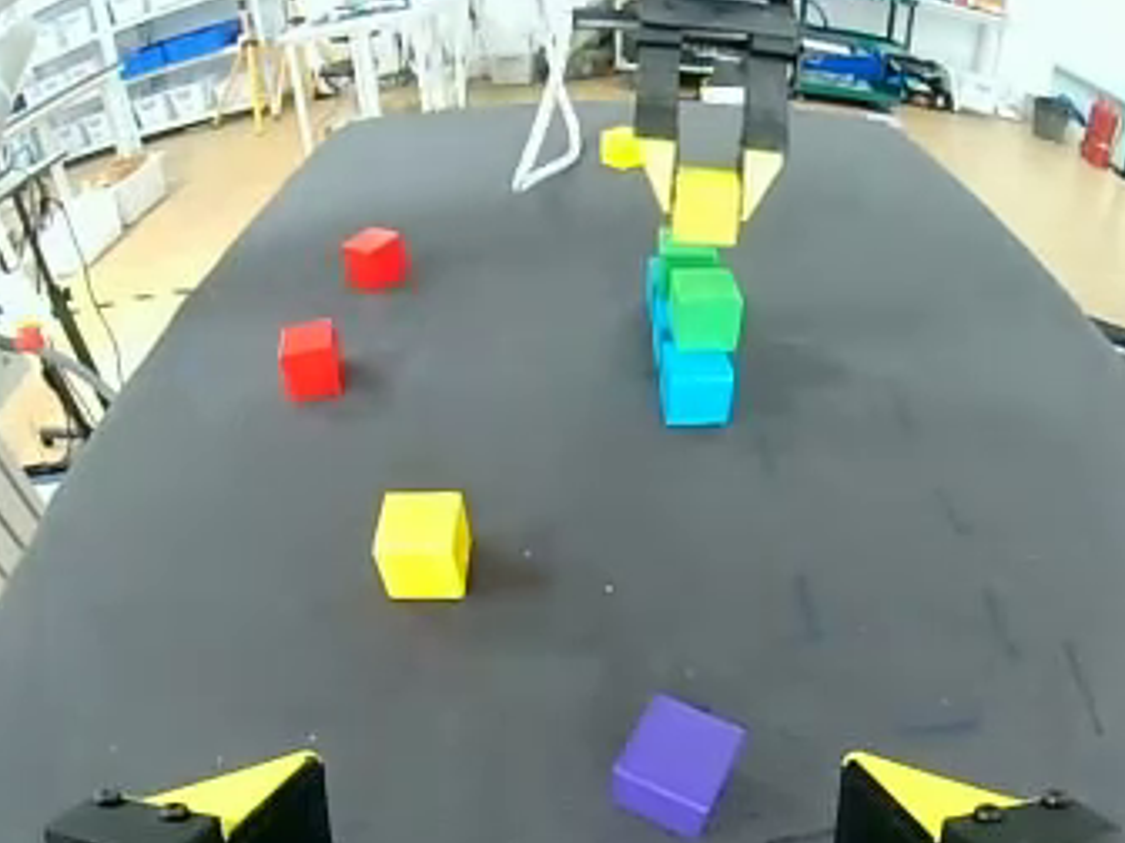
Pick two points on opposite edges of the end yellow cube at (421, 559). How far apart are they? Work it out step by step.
Real size ≈ 3.9 cm
Edge pixels: (421, 493), (421, 597)
Size in the image = 597 - 493 = 104 px
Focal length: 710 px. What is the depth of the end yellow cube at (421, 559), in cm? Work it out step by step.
Depth = focal length · real size / size in the image = 710 · 3.9 / 104 = 26.6 cm
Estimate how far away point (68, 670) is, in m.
0.240
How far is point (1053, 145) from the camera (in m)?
3.200
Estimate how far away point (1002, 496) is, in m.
0.303
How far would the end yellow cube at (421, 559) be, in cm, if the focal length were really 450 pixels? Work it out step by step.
Depth = focal length · real size / size in the image = 450 · 3.9 / 104 = 16.9 cm
